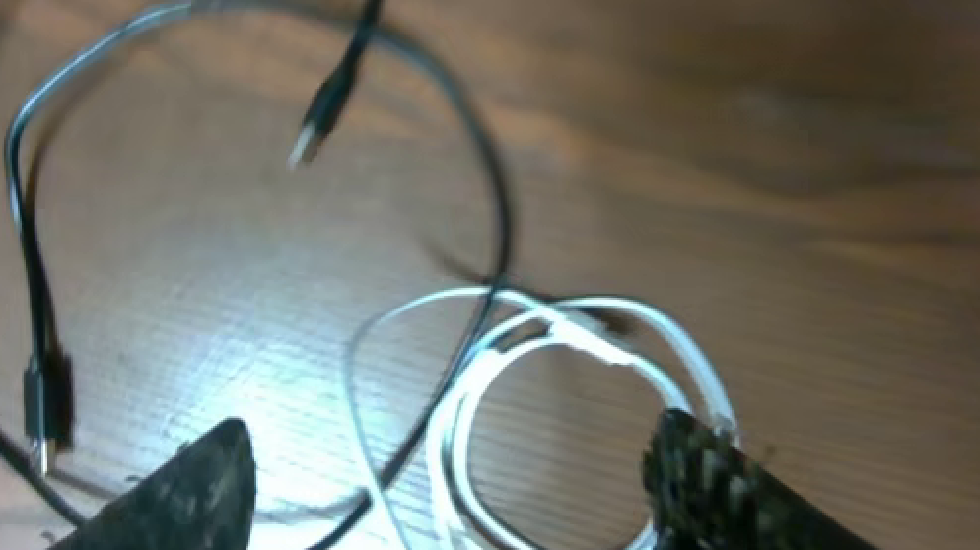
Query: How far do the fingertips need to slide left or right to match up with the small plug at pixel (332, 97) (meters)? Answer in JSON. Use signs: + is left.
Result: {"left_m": 0.041}
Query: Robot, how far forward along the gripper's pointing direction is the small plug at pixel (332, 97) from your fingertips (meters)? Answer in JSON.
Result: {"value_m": 0.171}
